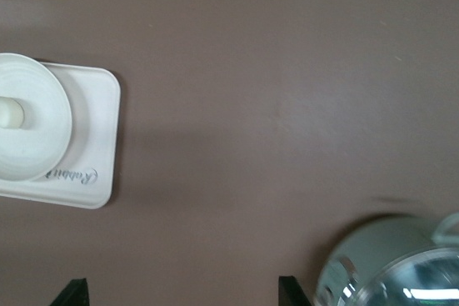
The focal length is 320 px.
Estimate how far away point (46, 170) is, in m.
0.52
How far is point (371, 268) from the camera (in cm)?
38.4
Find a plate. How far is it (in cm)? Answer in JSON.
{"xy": [22, 153], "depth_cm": 52.4}
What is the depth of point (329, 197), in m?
0.49
